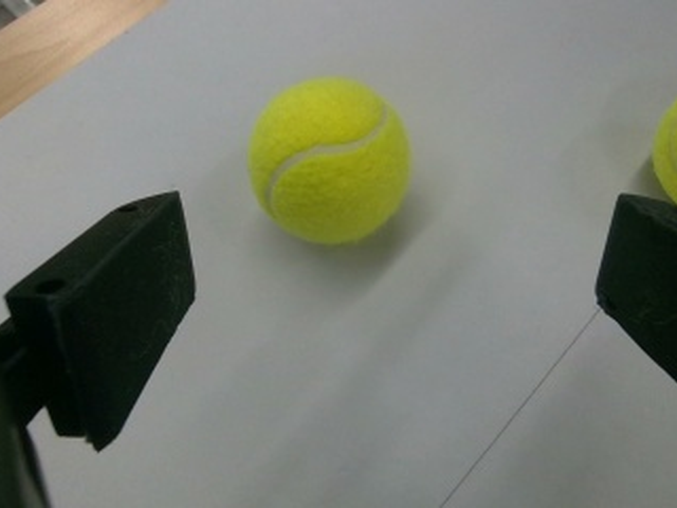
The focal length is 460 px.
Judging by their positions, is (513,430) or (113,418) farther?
(513,430)

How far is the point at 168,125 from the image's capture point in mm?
252

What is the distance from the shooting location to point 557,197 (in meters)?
0.208

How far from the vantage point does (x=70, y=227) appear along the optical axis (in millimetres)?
234

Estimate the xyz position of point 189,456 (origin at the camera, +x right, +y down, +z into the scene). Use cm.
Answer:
(-5.9, 8.0, 18.4)

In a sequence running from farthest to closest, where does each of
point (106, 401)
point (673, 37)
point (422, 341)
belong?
1. point (673, 37)
2. point (422, 341)
3. point (106, 401)

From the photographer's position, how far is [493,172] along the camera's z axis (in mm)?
217

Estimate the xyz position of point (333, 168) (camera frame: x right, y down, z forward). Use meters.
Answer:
(-0.002, -0.030, 0.161)

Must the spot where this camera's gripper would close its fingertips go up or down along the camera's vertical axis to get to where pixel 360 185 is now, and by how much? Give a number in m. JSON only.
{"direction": "up", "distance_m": 0.020}

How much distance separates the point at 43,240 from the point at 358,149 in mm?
170

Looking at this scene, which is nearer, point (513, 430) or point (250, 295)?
point (513, 430)

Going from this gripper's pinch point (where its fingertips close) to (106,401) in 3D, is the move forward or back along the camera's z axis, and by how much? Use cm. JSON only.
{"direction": "back", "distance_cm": 3.6}

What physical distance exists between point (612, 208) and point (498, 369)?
0.094m

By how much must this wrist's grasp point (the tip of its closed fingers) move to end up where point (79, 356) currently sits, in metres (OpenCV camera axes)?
(-0.048, 0.019, -0.041)

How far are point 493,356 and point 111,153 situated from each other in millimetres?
217

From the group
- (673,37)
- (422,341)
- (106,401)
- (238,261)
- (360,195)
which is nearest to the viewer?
(106,401)

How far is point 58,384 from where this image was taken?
0.067m

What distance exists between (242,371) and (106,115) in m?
0.167

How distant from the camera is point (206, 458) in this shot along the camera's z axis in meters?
0.183

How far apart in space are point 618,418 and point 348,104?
15.7 centimetres

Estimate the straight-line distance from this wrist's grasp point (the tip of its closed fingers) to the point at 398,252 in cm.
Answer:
10.1

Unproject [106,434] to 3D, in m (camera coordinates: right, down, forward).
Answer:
(-0.035, 0.028, 0.072)

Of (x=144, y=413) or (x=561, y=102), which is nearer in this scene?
(x=144, y=413)

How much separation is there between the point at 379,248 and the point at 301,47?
0.134m

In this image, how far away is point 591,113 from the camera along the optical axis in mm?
224

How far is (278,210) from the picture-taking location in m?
0.176

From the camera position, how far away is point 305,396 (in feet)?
0.615
